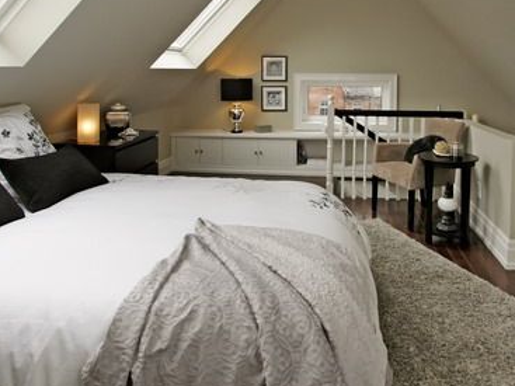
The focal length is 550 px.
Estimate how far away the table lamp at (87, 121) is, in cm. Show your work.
Edge pixels: (88, 102), (87, 144)
Physical size ≈ 29.9 cm
Size in pixels = sqrt((88 - 87)^2 + (144 - 102)^2) = 42 px
Depth = focal length * physical size / size in pixels = 550 * 29.9 / 42 = 391.5 cm
